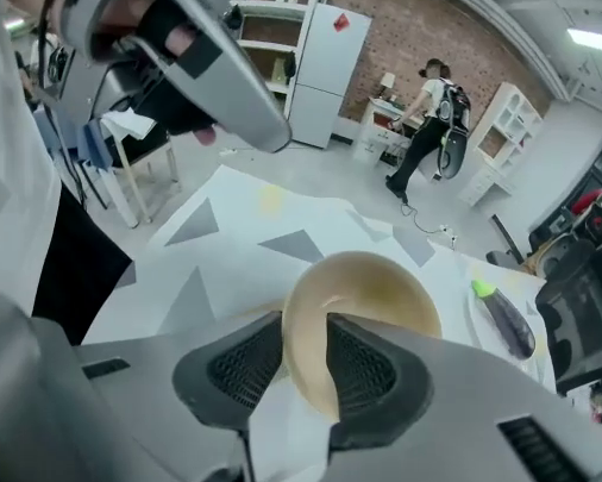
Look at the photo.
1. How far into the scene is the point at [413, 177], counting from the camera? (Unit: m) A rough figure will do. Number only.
2.1
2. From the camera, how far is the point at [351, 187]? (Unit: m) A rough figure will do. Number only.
1.7
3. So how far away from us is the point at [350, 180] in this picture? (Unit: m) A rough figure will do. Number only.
1.8
